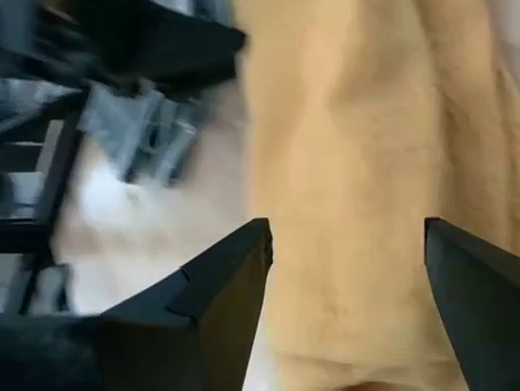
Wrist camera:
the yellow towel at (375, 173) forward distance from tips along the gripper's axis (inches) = 2.7
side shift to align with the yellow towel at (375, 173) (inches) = right by 0.7
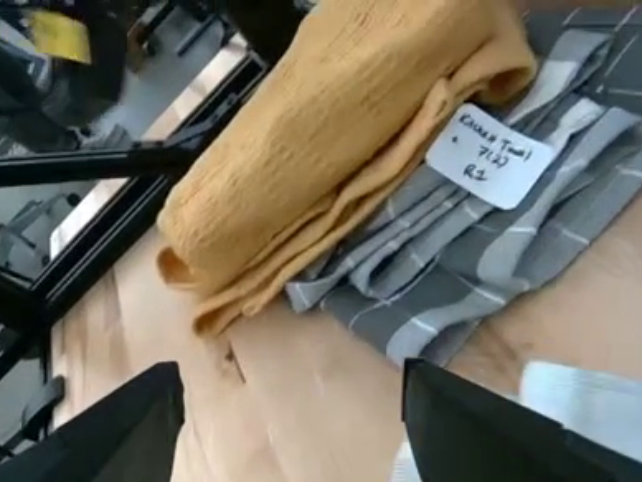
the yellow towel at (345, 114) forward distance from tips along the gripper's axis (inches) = 7.8
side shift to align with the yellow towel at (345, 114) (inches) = right by 1.6
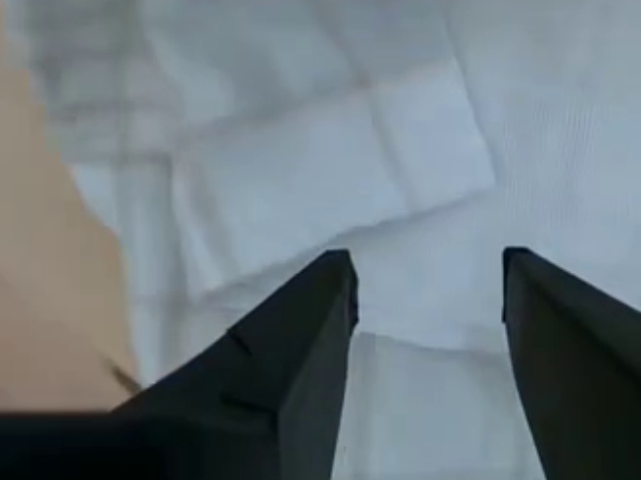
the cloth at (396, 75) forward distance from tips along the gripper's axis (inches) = 5.8
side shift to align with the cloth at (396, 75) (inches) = left by 0.1
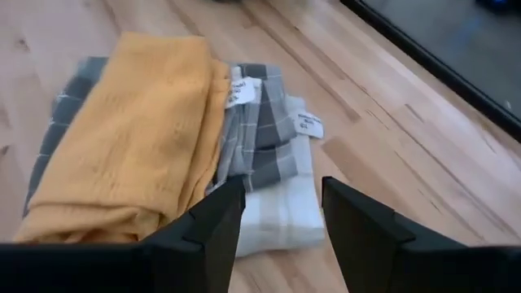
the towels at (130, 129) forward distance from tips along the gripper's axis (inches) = 5.4
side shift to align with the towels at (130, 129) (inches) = left by 5.1
